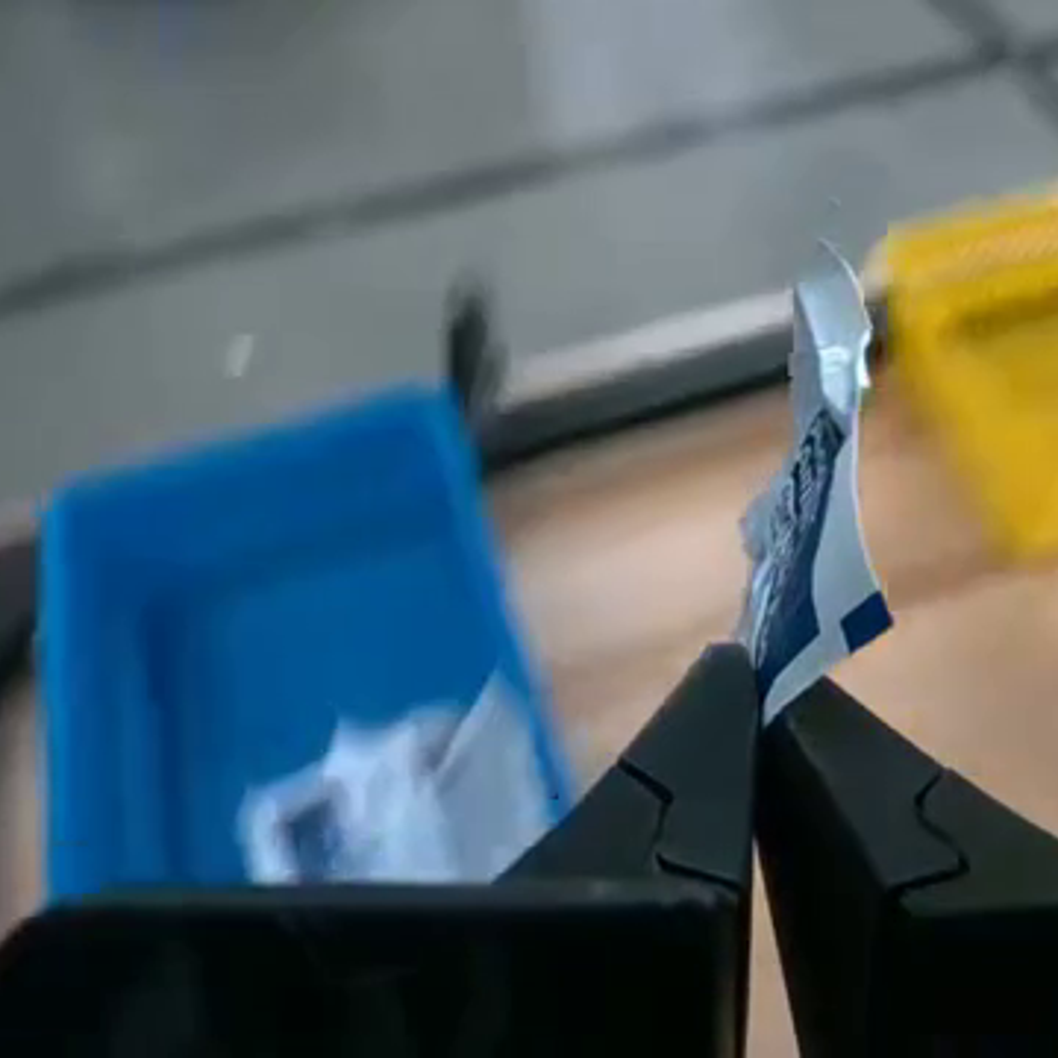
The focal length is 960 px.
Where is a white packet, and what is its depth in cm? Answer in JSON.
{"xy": [812, 621], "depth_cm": 9.5}
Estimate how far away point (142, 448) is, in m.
1.45
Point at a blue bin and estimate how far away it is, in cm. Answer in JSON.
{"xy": [271, 586], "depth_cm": 29.9}
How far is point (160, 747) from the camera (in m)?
0.26
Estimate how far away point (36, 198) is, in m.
1.78
